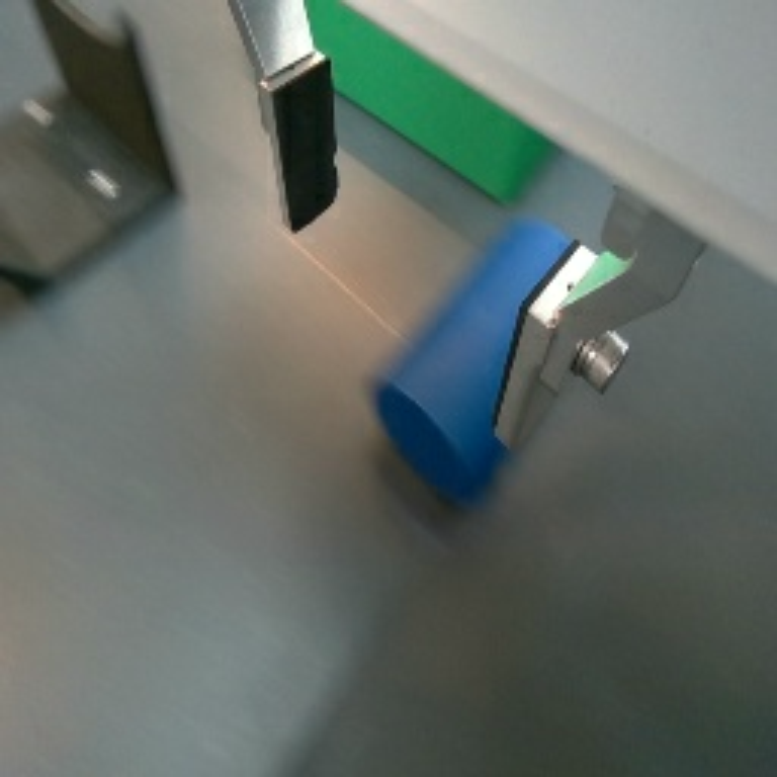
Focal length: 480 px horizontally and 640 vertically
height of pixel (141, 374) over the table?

approximately 0.000 m

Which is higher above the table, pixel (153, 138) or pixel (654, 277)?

pixel (654, 277)

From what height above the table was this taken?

approximately 0.177 m

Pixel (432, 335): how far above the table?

approximately 0.032 m

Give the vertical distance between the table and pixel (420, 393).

approximately 0.035 m

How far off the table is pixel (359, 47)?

approximately 0.030 m

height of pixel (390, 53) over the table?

approximately 0.035 m

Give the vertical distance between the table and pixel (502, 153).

approximately 0.022 m

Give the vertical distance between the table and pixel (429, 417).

approximately 0.034 m

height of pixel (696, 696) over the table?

approximately 0.000 m

